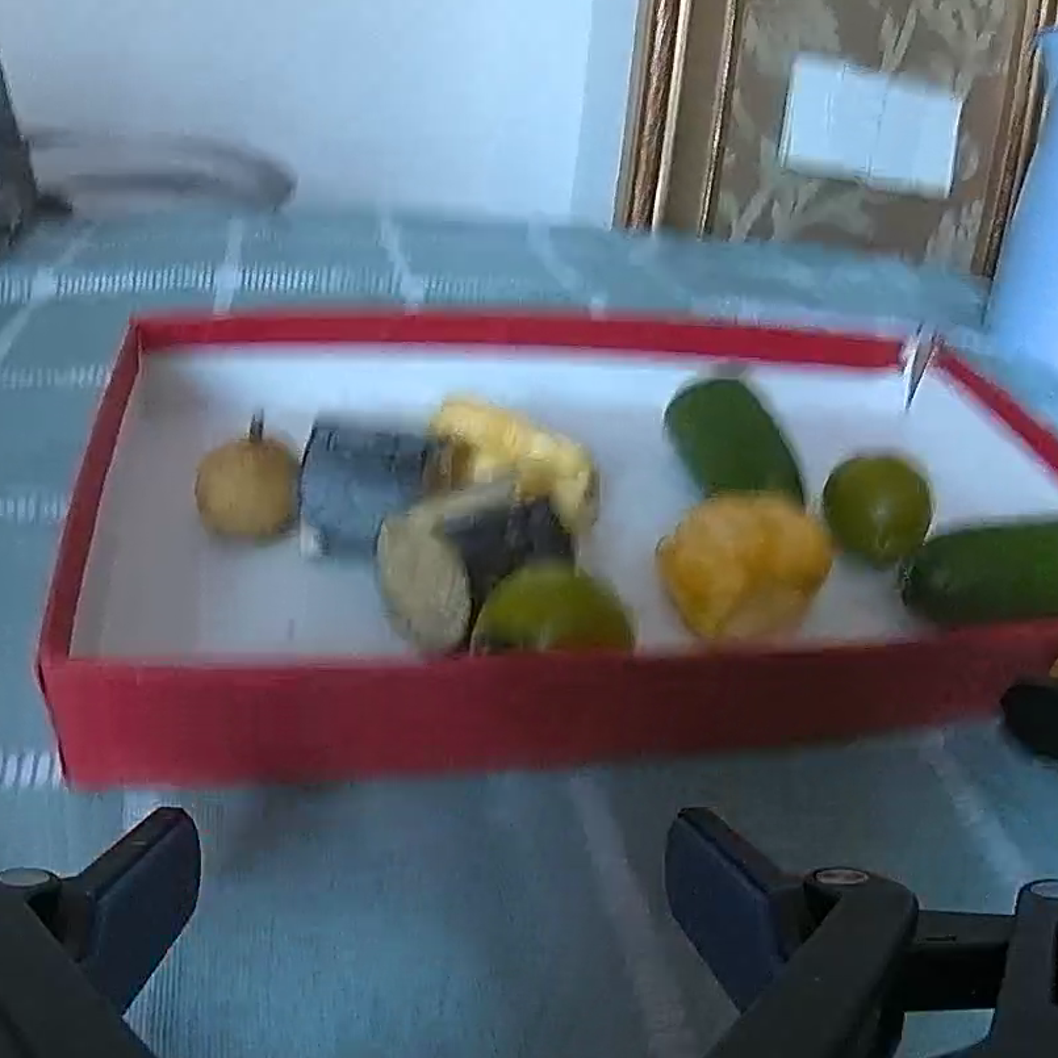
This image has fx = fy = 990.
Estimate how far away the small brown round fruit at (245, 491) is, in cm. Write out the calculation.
Actual span ≈ 3.1 cm
Edge pixels: (242, 542), (250, 426)
Span in the image = √((250 − 242)² + (542 − 426)²) = 116 px
Depth = focal length × actual span / span in the image = 990 × 3.1 / 116 = 26.5 cm
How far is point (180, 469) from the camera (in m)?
0.29
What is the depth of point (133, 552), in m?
0.25
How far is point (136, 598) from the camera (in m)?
0.23
